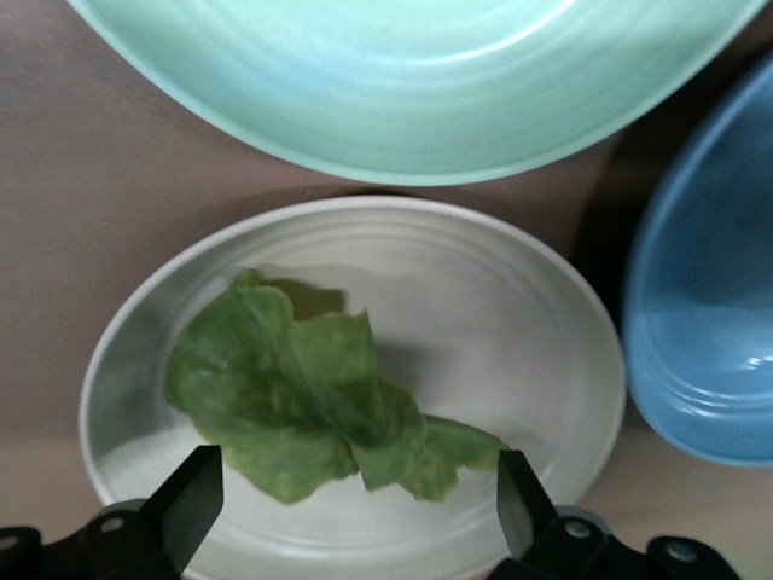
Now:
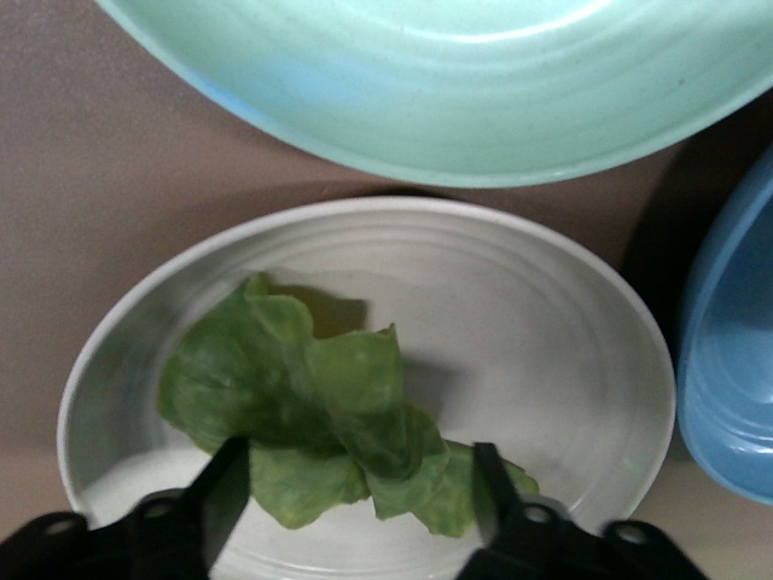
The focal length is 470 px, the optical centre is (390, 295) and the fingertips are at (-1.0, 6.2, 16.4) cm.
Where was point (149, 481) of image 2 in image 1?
[159, 461]
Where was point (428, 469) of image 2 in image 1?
[409, 442]
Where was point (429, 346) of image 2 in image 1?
[405, 329]
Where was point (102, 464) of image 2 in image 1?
[117, 446]
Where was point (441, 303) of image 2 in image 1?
[413, 290]
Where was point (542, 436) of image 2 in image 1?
[514, 410]
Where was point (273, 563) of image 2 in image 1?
[275, 538]
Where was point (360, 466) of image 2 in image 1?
[345, 441]
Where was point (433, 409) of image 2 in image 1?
[412, 387]
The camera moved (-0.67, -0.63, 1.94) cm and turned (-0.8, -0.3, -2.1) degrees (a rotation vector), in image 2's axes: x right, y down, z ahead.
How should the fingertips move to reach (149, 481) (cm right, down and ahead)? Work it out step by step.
Match in image 1: (159, 461)
Lens distortion: small
Without the rotation = (159, 461) rotated by (0.8, 0.3, 2.1) degrees = (157, 445)
Disparity in y = 445 - 481 = -36 px
Pixels from centre = 445 - 295 = 150 px
Depth = (focal length · move down - pixels from centre · move ahead) / disparity = (470 · (-0.63) - 150 · 1.94) / (-36) = (-296.1 - 291) / (-36) = -587.1 / (-36) = 16.3 cm
Right of the camera ≈ -8.5 cm
Down from the camera ≈ 6.5 cm
Offset = (right, down, depth) - fingertips = (-8.5, 6.5, 16.3) - (-1.0, 6.2, 16.4) = (-7.5, 0.3, -0.1) cm
If I closed now, would that point be between the fingertips? no
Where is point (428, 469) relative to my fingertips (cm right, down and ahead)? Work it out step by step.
Match in image 1: (409, 442)
Lens distortion: small
Without the rotation = (409, 442) rotated by (0.8, 0.3, 2.1) degrees = (406, 435)
Disparity in y = 435 - 469 = -34 px
Pixels from centre = 435 - 295 = 140 px
Depth = (focal length · move down - pixels from centre · move ahead) / disparity = (470 · (-0.63) - 140 · 1.94) / (-34) = (-296.1 - 271.6) / (-34) = -567.7 / (-34) = 16.7 cm
Right of the camera = (x - centre x) · depth / focal length = (428 - 390) · 16.7 / 470 = 1.4 cm
Down from the camera = (y - centre y) · depth / focal length = (469 - 295) · 16.7 / 470 = 6.2 cm
Offset = (right, down, depth) - fingertips = (1.4, 6.2, 16.7) - (-1.0, 6.2, 16.4) = (2.4, 0.0, 0.3) cm
If I closed now, would that point be between the fingertips? maybe
